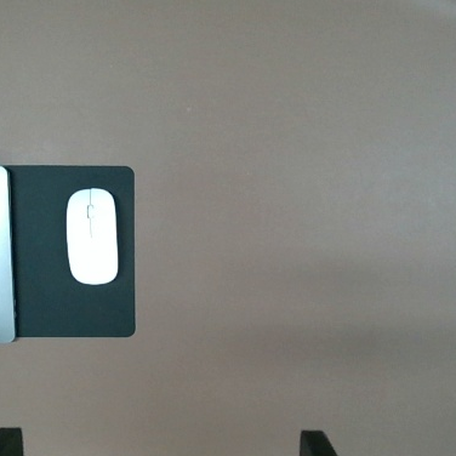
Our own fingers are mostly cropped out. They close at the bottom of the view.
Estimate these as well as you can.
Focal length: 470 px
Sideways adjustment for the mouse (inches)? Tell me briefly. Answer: Approximately 4.2 inches to the left.
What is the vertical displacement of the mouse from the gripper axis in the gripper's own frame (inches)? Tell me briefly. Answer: 4.1 inches up in the tool frame.
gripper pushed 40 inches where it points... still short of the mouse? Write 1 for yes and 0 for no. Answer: 0
